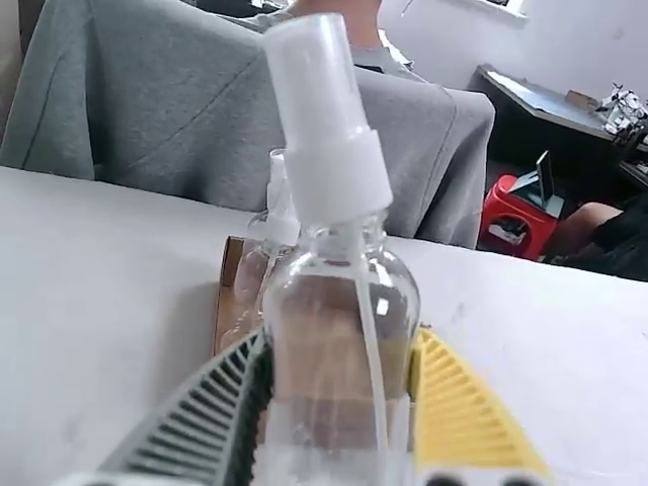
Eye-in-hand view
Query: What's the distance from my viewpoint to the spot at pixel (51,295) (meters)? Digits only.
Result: 0.349
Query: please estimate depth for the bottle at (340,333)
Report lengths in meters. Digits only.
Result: 0.102
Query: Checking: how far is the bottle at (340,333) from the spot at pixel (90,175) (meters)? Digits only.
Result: 0.471
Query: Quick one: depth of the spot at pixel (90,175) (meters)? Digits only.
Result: 0.487
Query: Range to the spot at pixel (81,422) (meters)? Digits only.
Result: 0.280
